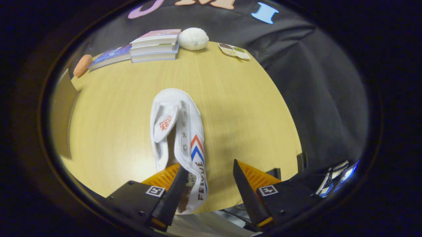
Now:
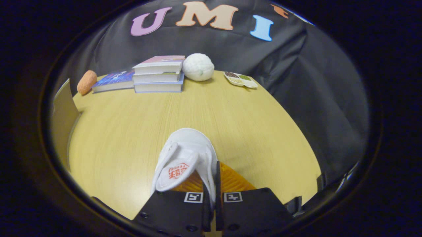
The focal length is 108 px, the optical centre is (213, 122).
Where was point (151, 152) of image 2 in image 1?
[148, 113]
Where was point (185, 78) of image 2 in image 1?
[180, 48]
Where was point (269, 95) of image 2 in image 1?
[261, 68]
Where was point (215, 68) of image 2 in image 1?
[210, 40]
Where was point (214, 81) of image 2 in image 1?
[208, 50]
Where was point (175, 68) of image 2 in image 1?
[170, 40]
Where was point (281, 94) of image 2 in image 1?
[274, 70]
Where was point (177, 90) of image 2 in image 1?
[171, 58]
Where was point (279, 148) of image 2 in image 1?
[261, 116]
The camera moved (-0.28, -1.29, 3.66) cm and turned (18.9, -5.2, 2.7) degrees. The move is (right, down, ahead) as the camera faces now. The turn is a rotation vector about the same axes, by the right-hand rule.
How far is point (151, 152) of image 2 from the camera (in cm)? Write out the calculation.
In image 1: (148, 113)
Lens distortion: too large to triangulate
Estimated depth ~ 17.0 cm
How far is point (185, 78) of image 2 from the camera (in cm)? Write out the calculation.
In image 1: (180, 48)
Lens distortion: too large to triangulate
Estimated depth ~ 43.5 cm
